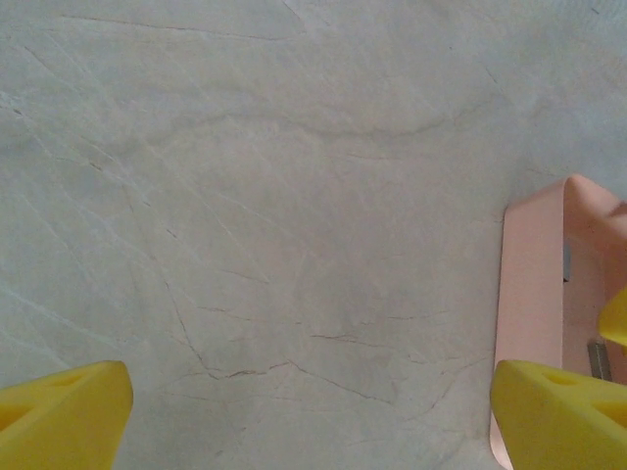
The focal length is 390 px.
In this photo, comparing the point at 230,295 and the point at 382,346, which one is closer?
the point at 230,295

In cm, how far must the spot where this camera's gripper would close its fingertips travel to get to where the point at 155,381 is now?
8.2

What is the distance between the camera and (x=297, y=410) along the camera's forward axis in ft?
0.552

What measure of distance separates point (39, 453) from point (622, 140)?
0.479 metres

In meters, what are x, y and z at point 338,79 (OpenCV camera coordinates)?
(0.017, -0.089, 0.218)

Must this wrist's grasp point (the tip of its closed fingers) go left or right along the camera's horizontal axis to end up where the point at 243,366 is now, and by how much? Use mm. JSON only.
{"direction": "left", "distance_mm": 28}

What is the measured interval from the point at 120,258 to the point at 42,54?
0.087m

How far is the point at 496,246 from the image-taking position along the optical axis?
0.823 ft

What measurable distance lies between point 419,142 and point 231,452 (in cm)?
19.5

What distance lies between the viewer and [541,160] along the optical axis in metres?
0.296

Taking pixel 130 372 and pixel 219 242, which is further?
pixel 219 242

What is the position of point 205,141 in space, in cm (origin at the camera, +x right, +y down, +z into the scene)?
(-4.7, -4.3, 17.4)

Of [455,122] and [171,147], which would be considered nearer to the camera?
[171,147]

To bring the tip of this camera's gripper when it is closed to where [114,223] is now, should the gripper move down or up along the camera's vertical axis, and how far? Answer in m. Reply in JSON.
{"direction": "up", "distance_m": 0.040}

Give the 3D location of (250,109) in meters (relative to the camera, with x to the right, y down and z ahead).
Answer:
(-0.028, -0.062, 0.188)

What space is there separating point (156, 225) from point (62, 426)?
0.098 metres

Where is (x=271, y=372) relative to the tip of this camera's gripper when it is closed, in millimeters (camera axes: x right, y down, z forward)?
(-16, 24, 74)

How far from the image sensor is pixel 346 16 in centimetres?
23.2

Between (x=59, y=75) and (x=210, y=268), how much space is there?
98 millimetres

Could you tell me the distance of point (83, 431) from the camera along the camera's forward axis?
76 mm

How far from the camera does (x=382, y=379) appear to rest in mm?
191

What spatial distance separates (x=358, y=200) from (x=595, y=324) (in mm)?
218

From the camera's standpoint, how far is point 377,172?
217mm

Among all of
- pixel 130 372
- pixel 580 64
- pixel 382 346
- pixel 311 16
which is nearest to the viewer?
pixel 130 372

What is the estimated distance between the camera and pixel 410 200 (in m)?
0.224

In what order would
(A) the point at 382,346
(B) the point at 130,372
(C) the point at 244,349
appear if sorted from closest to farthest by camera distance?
(B) the point at 130,372, (C) the point at 244,349, (A) the point at 382,346

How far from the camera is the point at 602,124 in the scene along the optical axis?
35.4 centimetres
